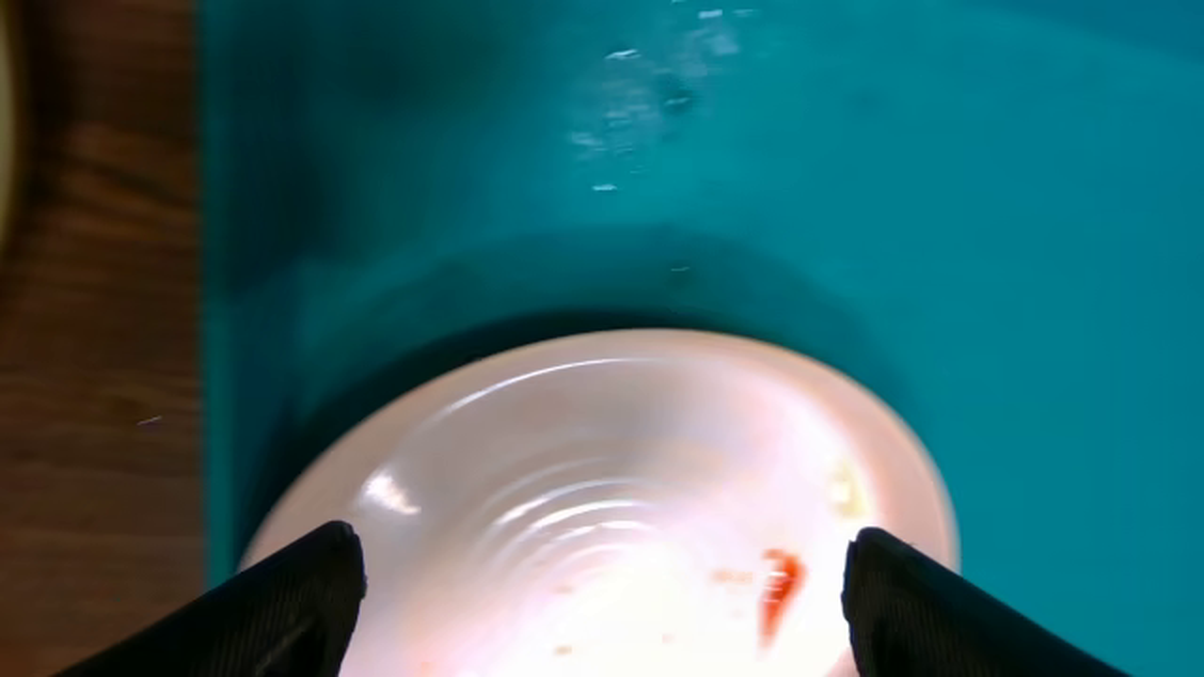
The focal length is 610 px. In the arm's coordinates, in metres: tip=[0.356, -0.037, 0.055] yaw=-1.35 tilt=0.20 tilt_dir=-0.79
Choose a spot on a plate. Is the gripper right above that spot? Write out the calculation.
Plate: at (574, 489)
Spot straight below the gripper: (562, 406)
Error right in the image: about 0.002 m
Error up in the image: about -0.026 m
Image right, in the arm's axes = (cos(yaw), sin(yaw)) = (cos(-1.35), sin(-1.35)) = (0.219, -0.976)
Image up, in the arm's axes = (-sin(yaw), cos(yaw)) = (0.976, 0.219)
Move = error right * image right + error up * image up = 0.002 * (0.219, -0.976) + (-0.026) * (0.976, 0.219) = (-0.025, -0.008) m
Target = tip + move = (0.356, -0.037) + (-0.025, -0.008) = (0.331, -0.045) m
Distance to move = sqrt((-0.025)^2 + (-0.008)^2) = 0.026 m
Lined up (within 0.02 m)? 0.026 >= 0.02, so no
